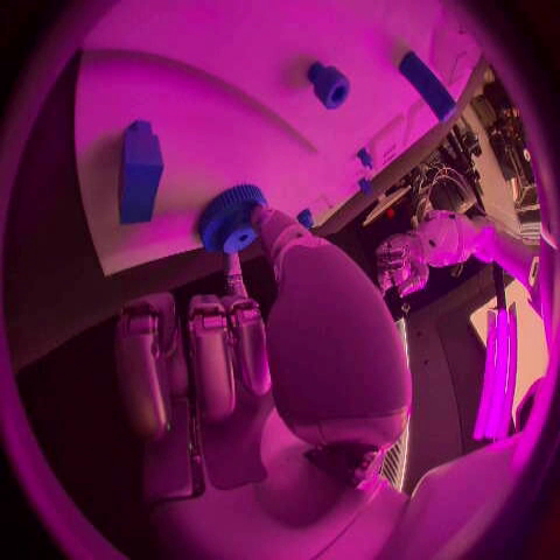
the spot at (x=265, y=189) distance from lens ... 12.6 cm
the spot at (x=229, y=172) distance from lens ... 8.7 cm
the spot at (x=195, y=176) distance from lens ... 7.4 cm
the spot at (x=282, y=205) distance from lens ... 17.0 cm
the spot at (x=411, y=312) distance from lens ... 194.4 cm
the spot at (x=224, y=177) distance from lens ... 8.9 cm
